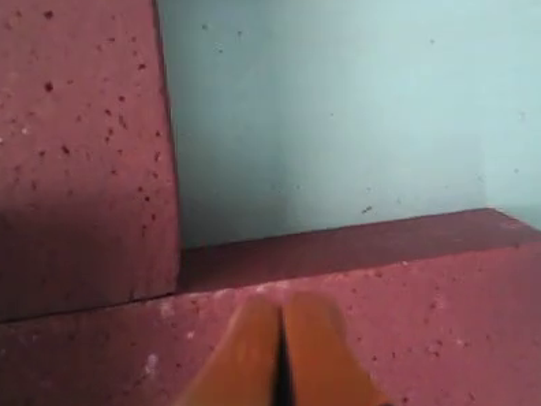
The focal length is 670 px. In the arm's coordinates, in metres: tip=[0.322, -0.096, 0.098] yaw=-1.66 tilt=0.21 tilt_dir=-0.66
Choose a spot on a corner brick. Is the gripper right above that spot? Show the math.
Corner brick: pixel (440, 319)
Going straight down, the gripper lands at: (242, 196)
Error right in the picture: about 0.057 m
Error up in the picture: about -0.026 m
Picture right, in the arm's axes = (cos(yaw), sin(yaw)) = (cos(-1.66), sin(-1.66)) = (-0.089, -0.996)
Picture up, in the arm's axes = (-sin(yaw), cos(yaw)) = (0.996, -0.089)
Move = error right * picture right + error up * picture up = 0.057 * (-0.089, -0.996) + (-0.026) * (0.996, -0.089) = (-0.031, -0.054) m
Goal = tip + move = (0.322, -0.096) + (-0.031, -0.054) = (0.291, -0.150) m
Length of the move = sqrt((-0.031)^2 + (-0.054)^2) = 0.062 m
Lined up (within 0.02 m)? 0.062 >= 0.02, so no
